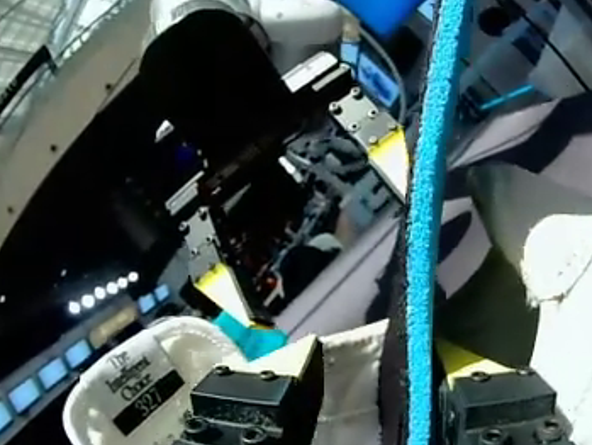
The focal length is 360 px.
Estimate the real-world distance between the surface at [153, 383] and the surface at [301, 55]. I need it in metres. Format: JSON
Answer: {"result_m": 0.308}
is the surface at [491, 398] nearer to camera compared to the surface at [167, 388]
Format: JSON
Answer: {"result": true}
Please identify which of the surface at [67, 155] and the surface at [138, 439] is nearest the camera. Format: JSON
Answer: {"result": "surface at [138, 439]"}
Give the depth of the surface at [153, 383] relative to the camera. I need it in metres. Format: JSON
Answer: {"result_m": 0.129}
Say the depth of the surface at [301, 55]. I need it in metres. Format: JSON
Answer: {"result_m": 0.327}
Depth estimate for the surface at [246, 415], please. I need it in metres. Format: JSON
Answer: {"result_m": 0.077}
